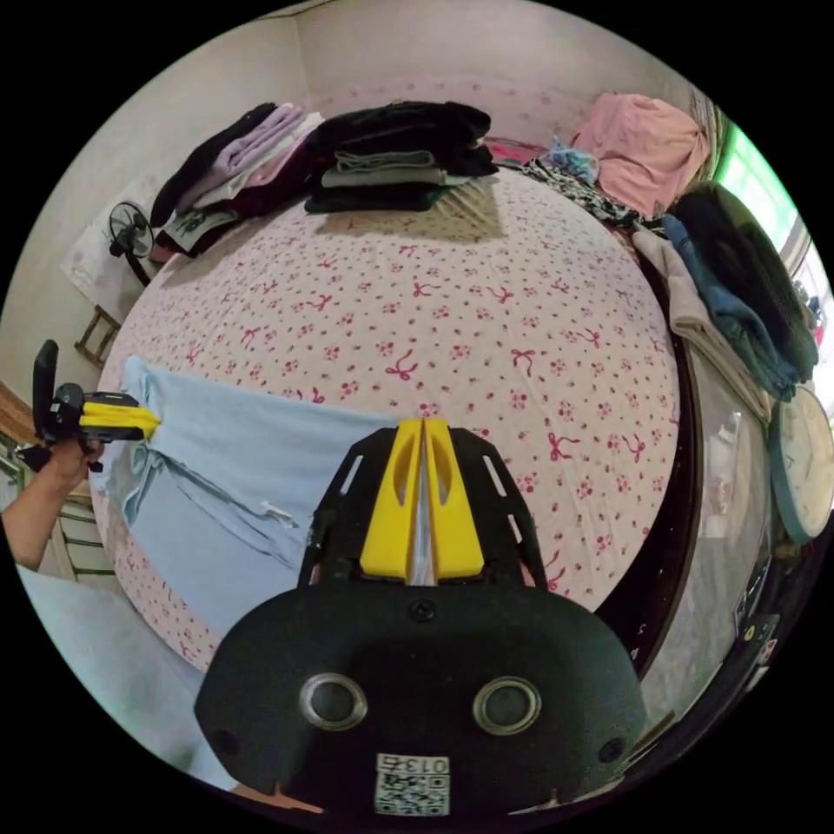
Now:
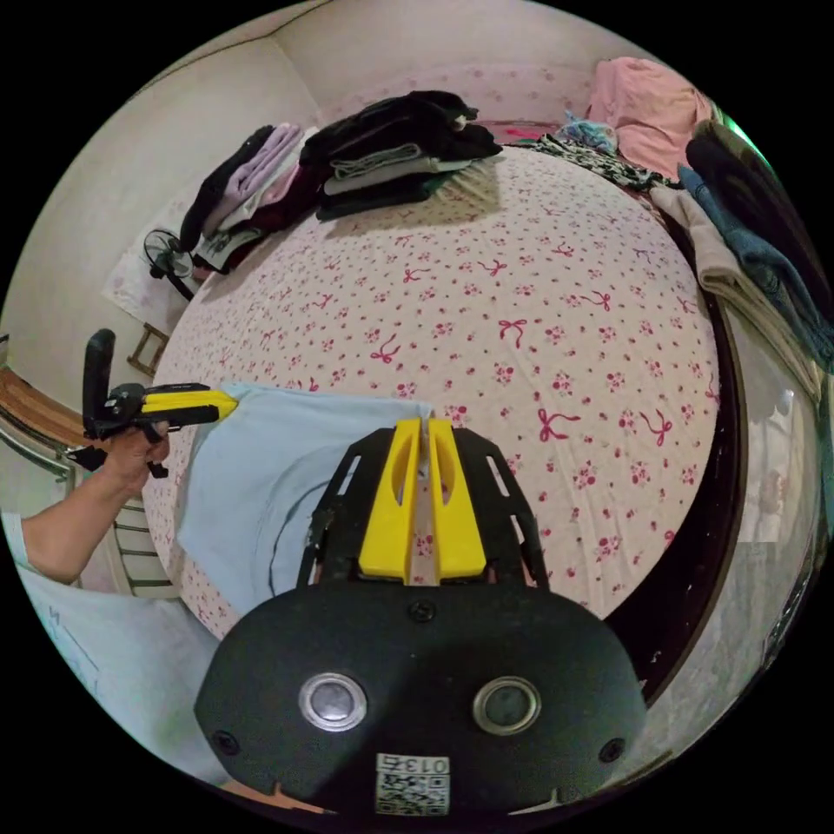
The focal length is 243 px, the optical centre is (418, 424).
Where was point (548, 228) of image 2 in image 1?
[546, 261]
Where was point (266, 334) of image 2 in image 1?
[248, 331]
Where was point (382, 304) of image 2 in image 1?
[393, 315]
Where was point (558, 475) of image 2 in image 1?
[565, 488]
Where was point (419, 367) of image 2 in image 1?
[439, 388]
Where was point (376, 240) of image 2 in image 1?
[377, 244]
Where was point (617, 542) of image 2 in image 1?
[609, 539]
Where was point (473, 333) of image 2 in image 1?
[489, 358]
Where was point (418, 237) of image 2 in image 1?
[423, 250]
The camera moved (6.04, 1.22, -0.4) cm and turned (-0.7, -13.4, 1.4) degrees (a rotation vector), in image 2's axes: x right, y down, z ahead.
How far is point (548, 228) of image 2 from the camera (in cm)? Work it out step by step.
In image 1: (546, 261)
Lens distortion: too large to triangulate
Depth by eye ≈ 20.5 cm
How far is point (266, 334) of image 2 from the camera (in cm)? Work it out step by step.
In image 1: (248, 331)
Lens distortion: too large to triangulate
Depth by eye ≈ 27.3 cm
